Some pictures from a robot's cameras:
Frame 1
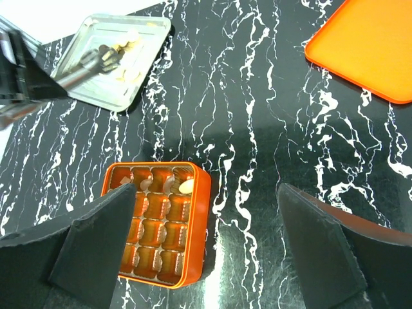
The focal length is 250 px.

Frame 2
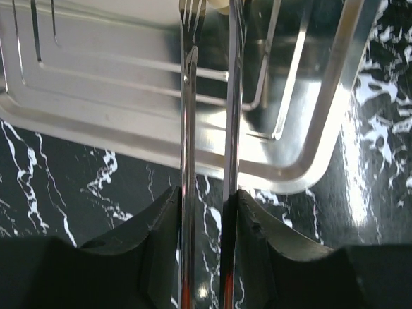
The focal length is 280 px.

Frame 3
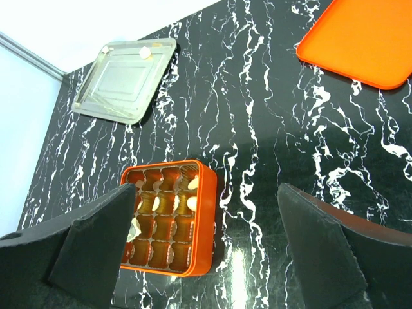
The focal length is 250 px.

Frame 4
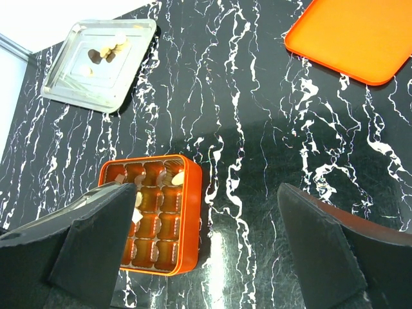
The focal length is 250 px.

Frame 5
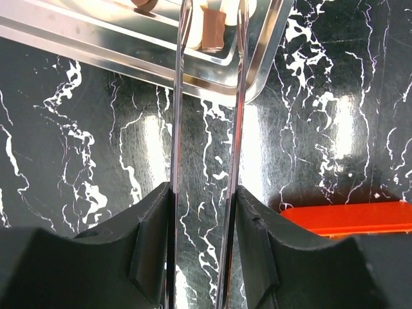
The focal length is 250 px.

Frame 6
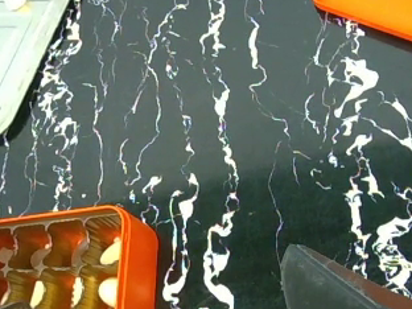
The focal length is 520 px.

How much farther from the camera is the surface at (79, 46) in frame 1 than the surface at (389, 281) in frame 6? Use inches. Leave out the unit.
13.5
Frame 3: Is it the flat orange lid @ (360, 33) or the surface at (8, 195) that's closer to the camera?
flat orange lid @ (360, 33)
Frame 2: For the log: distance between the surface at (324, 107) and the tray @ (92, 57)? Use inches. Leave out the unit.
8.2
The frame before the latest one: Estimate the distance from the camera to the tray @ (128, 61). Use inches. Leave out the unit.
10.5
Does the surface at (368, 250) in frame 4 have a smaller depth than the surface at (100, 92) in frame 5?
yes
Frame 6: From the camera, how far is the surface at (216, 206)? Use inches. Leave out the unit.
18.3
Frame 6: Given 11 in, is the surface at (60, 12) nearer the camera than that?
no
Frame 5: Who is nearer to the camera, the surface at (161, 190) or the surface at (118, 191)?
surface at (161, 190)
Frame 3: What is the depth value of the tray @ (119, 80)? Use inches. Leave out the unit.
28.9
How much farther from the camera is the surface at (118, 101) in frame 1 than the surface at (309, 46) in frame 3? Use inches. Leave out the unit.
5.0
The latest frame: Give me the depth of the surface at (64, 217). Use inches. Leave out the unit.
18.1
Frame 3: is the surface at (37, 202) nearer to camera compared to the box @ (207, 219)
no
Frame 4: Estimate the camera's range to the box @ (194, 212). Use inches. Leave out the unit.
16.1
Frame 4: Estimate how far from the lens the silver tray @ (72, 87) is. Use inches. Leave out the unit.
27.0
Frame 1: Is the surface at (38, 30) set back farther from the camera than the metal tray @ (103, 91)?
yes
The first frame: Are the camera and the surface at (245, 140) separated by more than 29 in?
no
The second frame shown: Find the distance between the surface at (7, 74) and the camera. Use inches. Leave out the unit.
11.4
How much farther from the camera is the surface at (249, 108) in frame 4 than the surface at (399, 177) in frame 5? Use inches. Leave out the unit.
5.2
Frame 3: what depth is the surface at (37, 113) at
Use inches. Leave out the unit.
34.5
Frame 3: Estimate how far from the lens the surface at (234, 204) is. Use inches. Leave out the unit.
16.8
